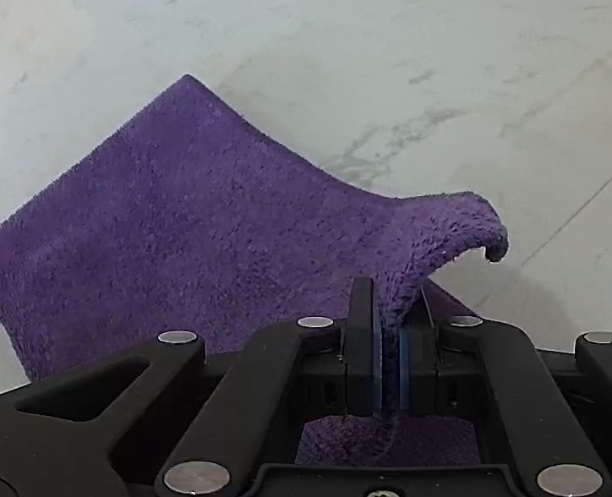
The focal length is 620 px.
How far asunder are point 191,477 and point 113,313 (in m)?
0.18

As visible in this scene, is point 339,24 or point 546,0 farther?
point 339,24

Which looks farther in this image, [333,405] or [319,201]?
[319,201]

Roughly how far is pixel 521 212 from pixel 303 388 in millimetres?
172

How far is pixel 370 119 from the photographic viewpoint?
0.955 feet

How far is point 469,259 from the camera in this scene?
0.24 metres

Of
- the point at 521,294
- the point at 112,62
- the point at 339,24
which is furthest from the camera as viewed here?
the point at 112,62

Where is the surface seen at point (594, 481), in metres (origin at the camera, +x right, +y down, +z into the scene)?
(0.028, 0.025, 0.056)

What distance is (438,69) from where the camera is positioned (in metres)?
0.30

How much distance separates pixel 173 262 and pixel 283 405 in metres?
0.16

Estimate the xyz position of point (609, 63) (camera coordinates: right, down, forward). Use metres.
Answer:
(0.145, -0.086, 0.267)

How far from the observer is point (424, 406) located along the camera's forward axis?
9.8 cm

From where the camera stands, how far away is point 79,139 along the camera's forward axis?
349 mm

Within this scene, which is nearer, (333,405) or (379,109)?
(333,405)

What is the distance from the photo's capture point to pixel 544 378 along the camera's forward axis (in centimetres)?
8.1

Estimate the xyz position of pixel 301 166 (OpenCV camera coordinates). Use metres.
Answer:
(-0.002, -0.032, 0.243)

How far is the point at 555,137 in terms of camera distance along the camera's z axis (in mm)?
254

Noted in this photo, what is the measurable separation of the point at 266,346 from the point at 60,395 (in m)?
0.03

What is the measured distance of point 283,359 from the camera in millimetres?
91

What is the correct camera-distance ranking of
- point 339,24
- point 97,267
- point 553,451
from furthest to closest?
point 339,24 → point 97,267 → point 553,451

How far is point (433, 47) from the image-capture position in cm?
30.6

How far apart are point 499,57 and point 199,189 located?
15.9 cm
